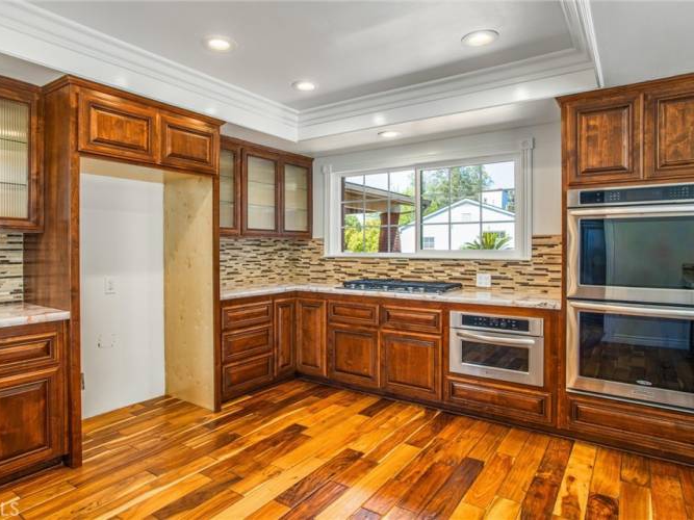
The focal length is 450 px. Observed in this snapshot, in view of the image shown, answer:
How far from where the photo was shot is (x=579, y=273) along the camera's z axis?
2.97 meters

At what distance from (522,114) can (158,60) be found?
2601mm

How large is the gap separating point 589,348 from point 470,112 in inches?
71.3

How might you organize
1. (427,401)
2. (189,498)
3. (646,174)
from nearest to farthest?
(189,498) < (646,174) < (427,401)

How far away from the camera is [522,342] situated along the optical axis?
318cm

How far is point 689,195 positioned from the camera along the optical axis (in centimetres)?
267

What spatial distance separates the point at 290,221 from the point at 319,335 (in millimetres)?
1259

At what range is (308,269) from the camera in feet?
16.4

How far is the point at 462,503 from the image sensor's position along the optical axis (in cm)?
230

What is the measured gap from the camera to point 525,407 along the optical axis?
10.5 ft

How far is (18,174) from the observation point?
8.50 feet

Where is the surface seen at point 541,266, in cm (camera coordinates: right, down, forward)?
(157, 5, 370)

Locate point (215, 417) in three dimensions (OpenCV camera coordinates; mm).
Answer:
(-988, 1184, 3339)

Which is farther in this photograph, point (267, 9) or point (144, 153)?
point (144, 153)

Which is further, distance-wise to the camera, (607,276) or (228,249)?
(228,249)

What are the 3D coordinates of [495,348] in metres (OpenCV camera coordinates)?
(1.07, 0.64, 3.30)

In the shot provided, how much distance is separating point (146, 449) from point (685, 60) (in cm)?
381

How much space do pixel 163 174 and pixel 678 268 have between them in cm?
347

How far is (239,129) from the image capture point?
12.1 ft

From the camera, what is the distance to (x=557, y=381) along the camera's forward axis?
3092 millimetres

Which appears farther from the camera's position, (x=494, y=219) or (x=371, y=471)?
(x=494, y=219)

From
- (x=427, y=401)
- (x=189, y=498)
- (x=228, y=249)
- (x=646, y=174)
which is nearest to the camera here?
(x=189, y=498)

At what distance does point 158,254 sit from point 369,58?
229 centimetres
